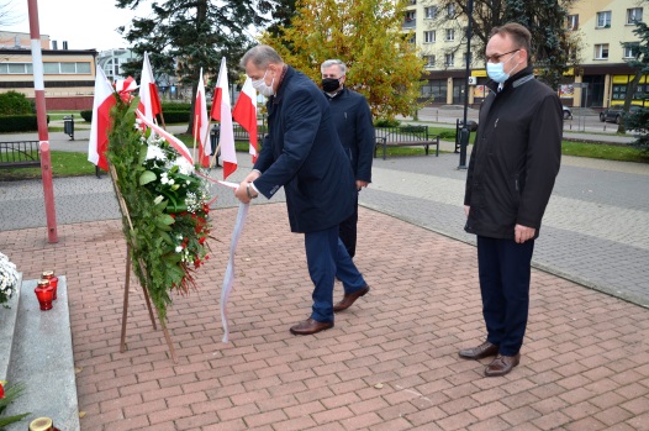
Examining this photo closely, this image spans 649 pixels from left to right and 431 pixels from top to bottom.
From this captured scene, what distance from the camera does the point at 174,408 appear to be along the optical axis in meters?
3.45

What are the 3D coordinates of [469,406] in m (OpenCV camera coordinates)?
(0.85, 1.12, 3.52)

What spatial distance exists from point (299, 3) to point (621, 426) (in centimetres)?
1722

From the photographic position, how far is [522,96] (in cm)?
356

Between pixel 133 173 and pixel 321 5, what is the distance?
15210mm

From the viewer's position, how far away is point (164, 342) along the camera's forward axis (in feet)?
14.5

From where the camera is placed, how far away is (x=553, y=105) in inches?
136

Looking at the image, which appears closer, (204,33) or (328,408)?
(328,408)

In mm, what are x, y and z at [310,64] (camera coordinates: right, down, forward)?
(-444, -4670, 18081)

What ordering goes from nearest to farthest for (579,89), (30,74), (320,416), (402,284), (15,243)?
(320,416)
(402,284)
(15,243)
(579,89)
(30,74)

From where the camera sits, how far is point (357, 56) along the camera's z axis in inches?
671

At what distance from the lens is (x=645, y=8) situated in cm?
4325

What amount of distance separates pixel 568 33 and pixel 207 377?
106 feet

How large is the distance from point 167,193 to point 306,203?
1.00 metres

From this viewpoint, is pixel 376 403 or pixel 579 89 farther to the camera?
pixel 579 89

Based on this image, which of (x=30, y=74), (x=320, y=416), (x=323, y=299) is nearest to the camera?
(x=320, y=416)

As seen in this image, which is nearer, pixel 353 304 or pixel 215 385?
pixel 215 385

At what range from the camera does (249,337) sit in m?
4.50

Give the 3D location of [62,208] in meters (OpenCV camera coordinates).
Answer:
(-4.47, -0.13, 9.85)

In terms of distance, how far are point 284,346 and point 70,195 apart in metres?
8.29

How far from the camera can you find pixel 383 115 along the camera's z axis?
1844 cm

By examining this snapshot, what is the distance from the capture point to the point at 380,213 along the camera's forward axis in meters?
9.31

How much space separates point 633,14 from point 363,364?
4991 cm
